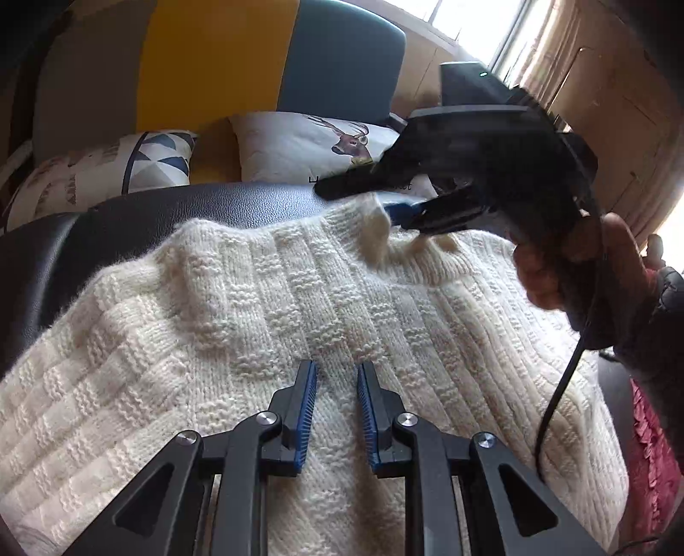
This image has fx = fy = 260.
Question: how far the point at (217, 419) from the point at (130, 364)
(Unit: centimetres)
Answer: 5.0 centimeters

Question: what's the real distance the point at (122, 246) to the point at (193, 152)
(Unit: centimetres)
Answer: 56.2 centimeters

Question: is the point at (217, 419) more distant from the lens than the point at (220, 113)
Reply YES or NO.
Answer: NO

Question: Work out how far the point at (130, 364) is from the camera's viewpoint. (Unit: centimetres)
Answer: 9.3 centimeters

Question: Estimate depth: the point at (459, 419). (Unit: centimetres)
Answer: 12.7 centimeters

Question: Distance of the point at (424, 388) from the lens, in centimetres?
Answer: 13.2 centimeters

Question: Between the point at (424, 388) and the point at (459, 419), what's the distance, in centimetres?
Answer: 3.1 centimeters

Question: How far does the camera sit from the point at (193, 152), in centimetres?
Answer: 53.8 centimeters

